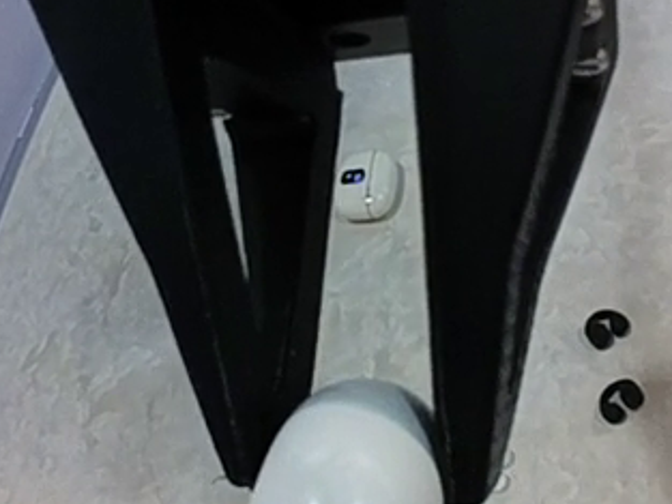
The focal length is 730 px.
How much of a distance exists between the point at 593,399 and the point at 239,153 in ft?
1.125

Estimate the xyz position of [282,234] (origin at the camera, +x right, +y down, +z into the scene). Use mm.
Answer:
(-9, -3, 121)

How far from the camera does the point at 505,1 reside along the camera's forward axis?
67mm

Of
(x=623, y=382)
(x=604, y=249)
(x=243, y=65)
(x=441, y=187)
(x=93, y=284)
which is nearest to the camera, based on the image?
(x=441, y=187)

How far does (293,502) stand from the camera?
0.272 feet

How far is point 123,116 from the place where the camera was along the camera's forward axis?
0.287ft

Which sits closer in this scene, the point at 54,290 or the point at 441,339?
the point at 441,339

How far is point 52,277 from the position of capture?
626 millimetres

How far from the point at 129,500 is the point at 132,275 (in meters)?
0.190

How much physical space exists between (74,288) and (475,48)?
0.595 metres

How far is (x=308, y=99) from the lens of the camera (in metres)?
0.123

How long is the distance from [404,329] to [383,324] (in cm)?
1.5

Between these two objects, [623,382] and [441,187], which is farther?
[623,382]

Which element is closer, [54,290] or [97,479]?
[97,479]

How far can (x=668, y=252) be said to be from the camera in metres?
0.431

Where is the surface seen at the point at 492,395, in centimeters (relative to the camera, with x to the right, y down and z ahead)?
(1.8, 1.7, 8.4)

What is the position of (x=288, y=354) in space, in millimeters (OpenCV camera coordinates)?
(-7, 16, 112)

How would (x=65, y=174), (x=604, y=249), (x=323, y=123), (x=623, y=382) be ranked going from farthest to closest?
1. (x=65, y=174)
2. (x=604, y=249)
3. (x=623, y=382)
4. (x=323, y=123)

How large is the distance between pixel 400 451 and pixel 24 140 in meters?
0.769

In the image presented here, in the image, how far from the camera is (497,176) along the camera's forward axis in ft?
0.245

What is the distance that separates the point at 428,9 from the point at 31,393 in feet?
1.922

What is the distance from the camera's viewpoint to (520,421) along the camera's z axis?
1.379ft

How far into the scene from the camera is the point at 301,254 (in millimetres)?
119
